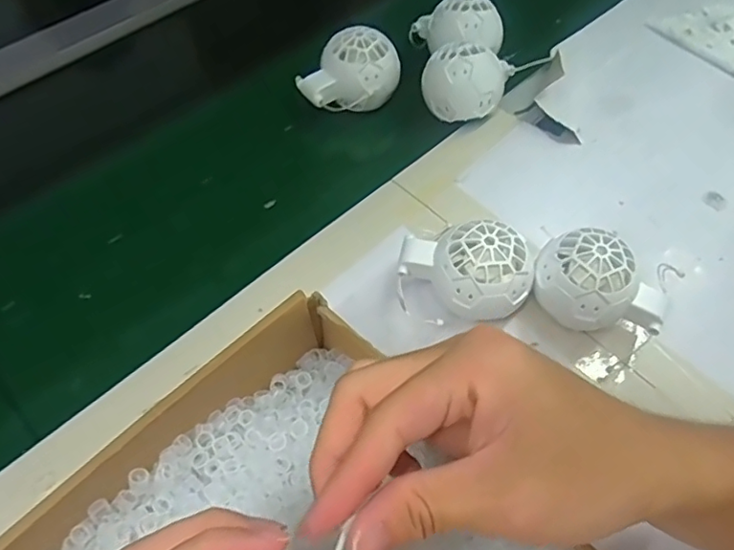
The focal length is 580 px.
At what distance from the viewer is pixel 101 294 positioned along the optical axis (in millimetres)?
404

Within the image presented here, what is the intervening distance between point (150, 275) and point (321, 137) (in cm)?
18.7

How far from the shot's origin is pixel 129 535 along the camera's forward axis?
27.2 centimetres

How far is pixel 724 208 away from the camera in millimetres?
417

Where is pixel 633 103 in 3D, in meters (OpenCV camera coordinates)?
(0.225, -0.144, 0.471)

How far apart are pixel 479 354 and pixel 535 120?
31.1cm

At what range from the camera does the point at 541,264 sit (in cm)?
35.3

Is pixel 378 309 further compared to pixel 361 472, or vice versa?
pixel 378 309

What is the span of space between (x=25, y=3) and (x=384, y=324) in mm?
941

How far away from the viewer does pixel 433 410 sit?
19.2 cm

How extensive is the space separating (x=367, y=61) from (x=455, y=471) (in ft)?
1.13

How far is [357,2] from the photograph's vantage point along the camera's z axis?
1338 millimetres

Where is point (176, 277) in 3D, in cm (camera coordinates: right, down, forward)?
(-13.5, 0.2, 42.4)

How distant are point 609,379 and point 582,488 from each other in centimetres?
18.7

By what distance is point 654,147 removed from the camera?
0.44 metres

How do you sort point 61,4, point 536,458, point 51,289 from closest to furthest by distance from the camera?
point 536,458, point 51,289, point 61,4

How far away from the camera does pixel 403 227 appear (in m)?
0.41

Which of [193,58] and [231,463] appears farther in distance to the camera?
[193,58]

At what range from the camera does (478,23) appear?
46.2cm

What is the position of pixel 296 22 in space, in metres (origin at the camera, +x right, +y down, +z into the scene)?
(-0.159, -0.580, 1.340)

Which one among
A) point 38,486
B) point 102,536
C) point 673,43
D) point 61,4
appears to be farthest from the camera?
point 61,4

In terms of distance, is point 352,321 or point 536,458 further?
point 352,321

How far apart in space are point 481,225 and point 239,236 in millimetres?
198
